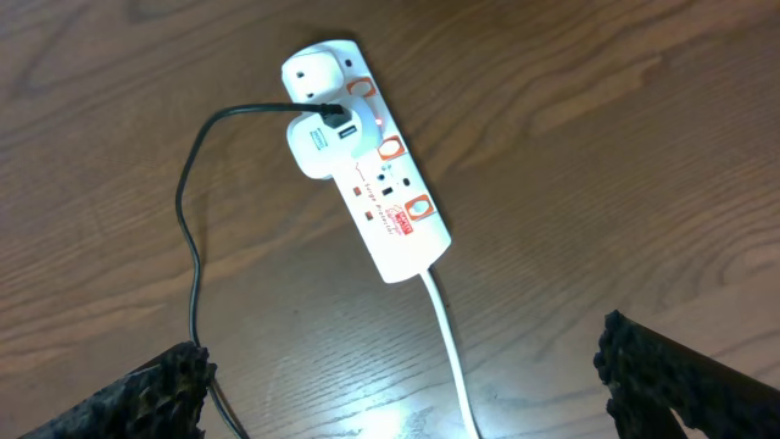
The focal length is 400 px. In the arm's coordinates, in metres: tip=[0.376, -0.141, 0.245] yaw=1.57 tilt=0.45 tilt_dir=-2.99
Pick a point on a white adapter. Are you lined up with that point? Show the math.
White adapter: pixel (315, 149)
Where the gripper would land: (407, 265)
Offset right in the picture ~ -0.068 m
Offset up in the picture ~ 0.088 m
Picture right, in the arm's axes = (cos(yaw), sin(yaw)) = (cos(1.57), sin(1.57)) = (0.001, 1.000)
Picture up, in the arm's axes = (-sin(yaw), cos(yaw)) = (-1.000, 0.001)
Move = offset right * picture right + offset up * picture up = -0.068 * (0.001, 1.000) + 0.088 * (-1.000, 0.001) = (-0.088, -0.068) m
New position = tip + move = (0.376, -0.141) + (-0.088, -0.068) = (0.288, -0.209) m
Distance to move = sqrt((-0.088)**2 + (-0.068)**2) = 0.111 m
Lined up (within 0.02 m)? 0.111 >= 0.02, so no
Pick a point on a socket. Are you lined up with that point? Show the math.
Socket: pixel (372, 183)
Where the gripper would land: (407, 265)
Offset right in the picture ~ -0.029 m
Offset up in the picture ~ 0.066 m
Picture right, in the arm's axes = (cos(yaw), sin(yaw)) = (cos(1.57), sin(1.57)) = (0.001, 1.000)
Picture up, in the arm's axes = (-sin(yaw), cos(yaw)) = (-1.000, 0.001)
Move = offset right * picture right + offset up * picture up = -0.029 * (0.001, 1.000) + 0.066 * (-1.000, 0.001) = (-0.066, -0.029) m
New position = tip + move = (0.376, -0.141) + (-0.066, -0.029) = (0.310, -0.170) m
Distance to move = sqrt((-0.066)**2 + (-0.029)**2) = 0.072 m
Lined up (within 0.02 m)? 0.072 >= 0.02, so no
